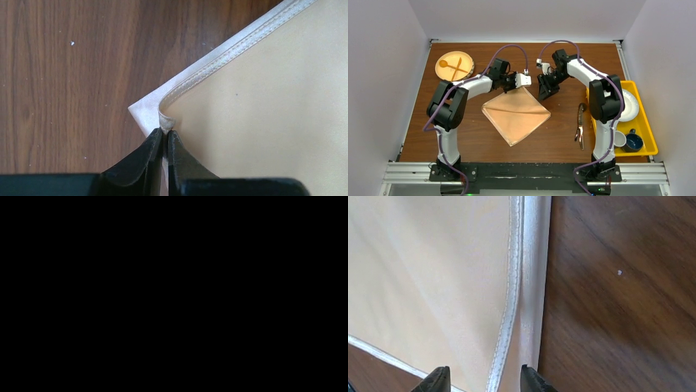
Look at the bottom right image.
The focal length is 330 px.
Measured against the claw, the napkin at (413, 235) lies left.
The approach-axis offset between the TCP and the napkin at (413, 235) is 10.4 cm.
